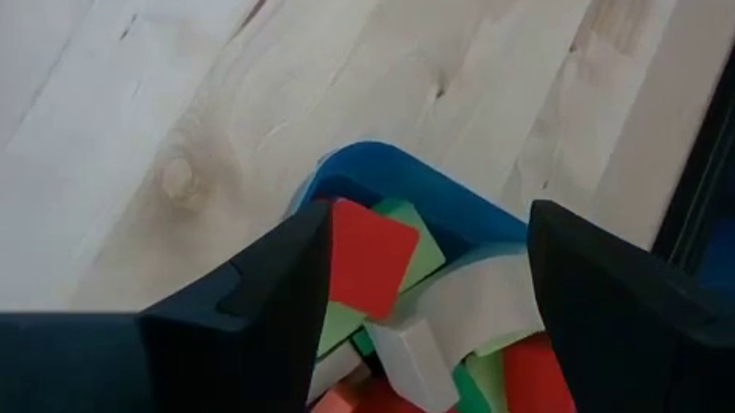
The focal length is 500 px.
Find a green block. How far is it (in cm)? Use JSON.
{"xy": [401, 206], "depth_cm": 18.5}
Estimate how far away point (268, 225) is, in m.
0.207
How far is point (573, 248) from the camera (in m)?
0.082
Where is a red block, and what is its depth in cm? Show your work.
Pixel: (373, 243)
Edges: (344, 303), (378, 215)
Size in the image = √((378 − 344)² + (303 − 215)²) = 94 px
Physical size ≈ 2.8 cm
Distance from the camera = focal length × physical size ÷ size in the image = 500 × 2.8 ÷ 94 = 14.9 cm
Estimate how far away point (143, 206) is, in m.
0.194
